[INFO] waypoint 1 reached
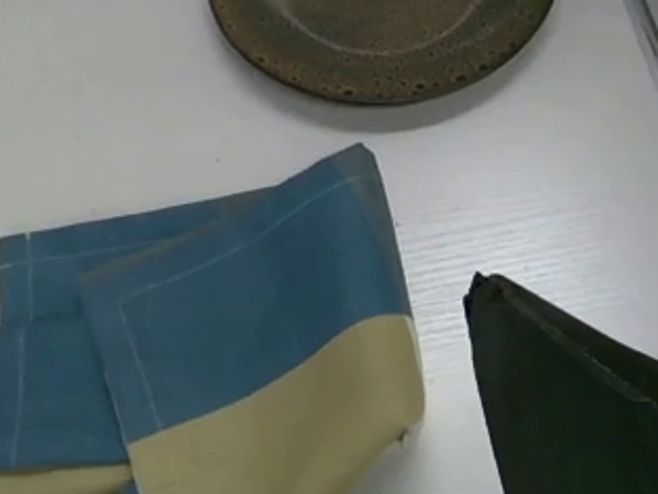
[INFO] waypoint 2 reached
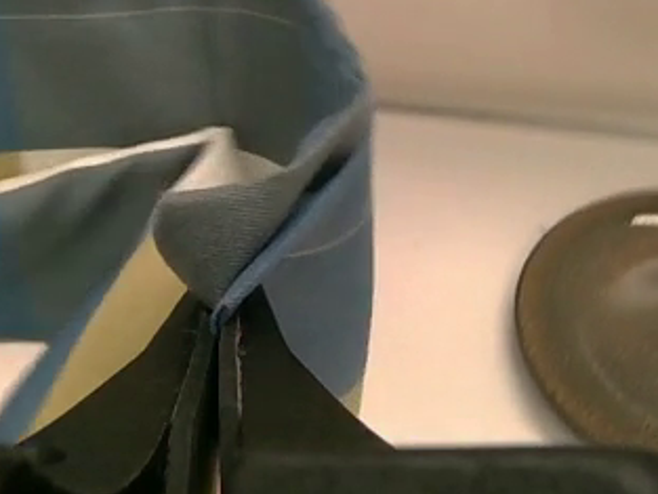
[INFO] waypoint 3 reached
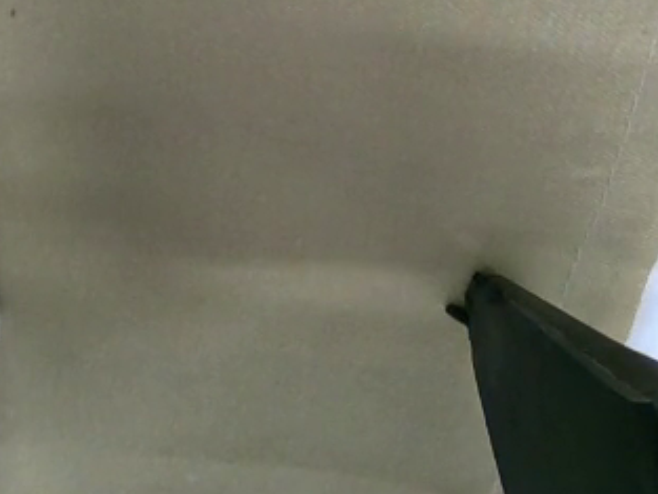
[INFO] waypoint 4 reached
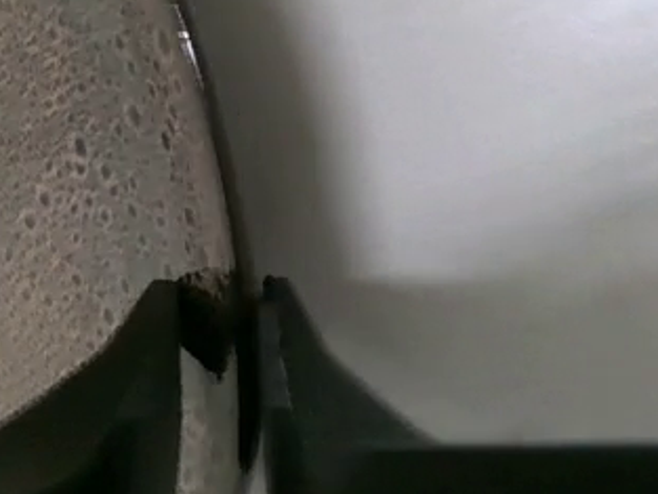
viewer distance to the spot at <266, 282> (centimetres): 13.8
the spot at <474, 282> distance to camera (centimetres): 14.0
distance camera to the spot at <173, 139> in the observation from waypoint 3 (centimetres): 13.7
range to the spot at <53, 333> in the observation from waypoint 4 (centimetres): 18.0
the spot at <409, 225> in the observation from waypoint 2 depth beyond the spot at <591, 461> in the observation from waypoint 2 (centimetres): 62.0
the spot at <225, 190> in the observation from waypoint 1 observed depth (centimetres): 53.0
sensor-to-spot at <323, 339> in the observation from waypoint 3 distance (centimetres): 15.7
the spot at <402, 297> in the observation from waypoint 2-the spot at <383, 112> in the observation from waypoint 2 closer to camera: spot at <402, 297> in the observation from waypoint 2
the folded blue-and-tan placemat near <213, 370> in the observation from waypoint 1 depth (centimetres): 45.9
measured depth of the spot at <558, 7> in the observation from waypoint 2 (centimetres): 65.4
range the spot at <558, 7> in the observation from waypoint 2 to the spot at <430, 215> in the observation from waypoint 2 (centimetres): 19.1
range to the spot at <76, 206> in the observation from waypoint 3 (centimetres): 14.3
